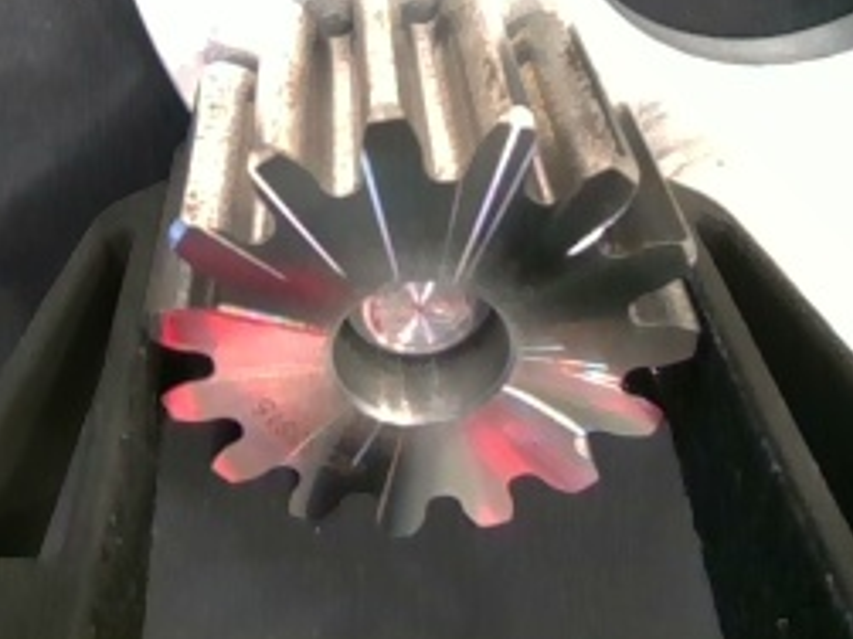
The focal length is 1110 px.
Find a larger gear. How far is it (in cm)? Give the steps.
Pixel: (433, 249)
Endpoints: (175, 200), (688, 302)
Size in the image = sqrt((688 - 175)^2 + (302 - 200)^2) = 523 px
Real size ≈ 4.7 cm
Distance = focal length * real size / size in the image = 1110 * 4.7 / 523 = 10.0 cm
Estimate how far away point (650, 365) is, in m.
0.102
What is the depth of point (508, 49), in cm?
10.6
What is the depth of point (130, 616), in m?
0.086
